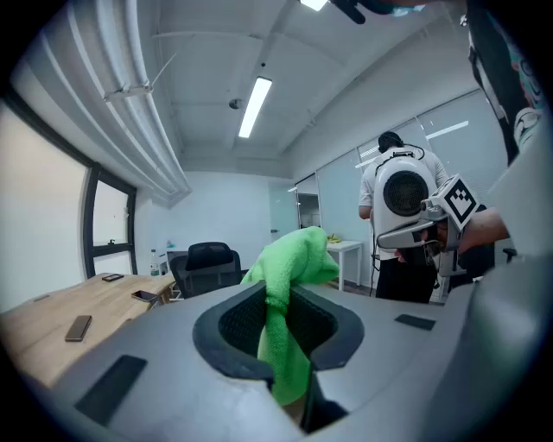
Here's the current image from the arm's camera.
At what distance from the camera does the point at x=237, y=200 appear?
Answer:
The distance between the camera and the point at x=237, y=200 comes out to 302 cm.
what depth is the point at x=274, y=99 at
Answer:
The distance between the lens and the point at x=274, y=99 is 196 cm.
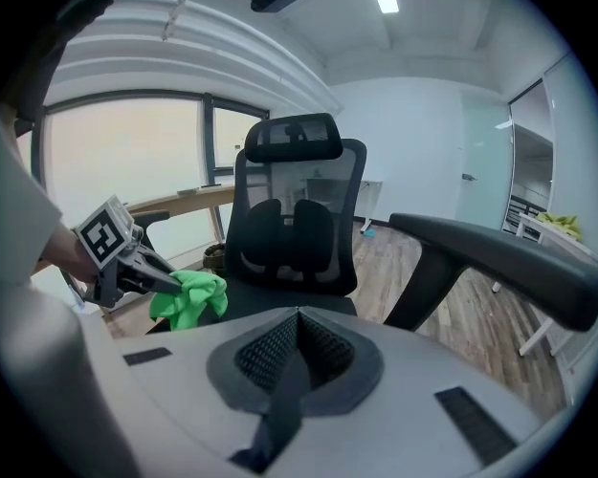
At what distance from the camera does the point at x=293, y=109 appear?
Answer:
The distance between the camera and the point at x=293, y=109 comes out to 166 cm.
what depth is the point at x=336, y=260 at
Answer:
The distance between the lens and the point at x=336, y=260 is 46 cm.
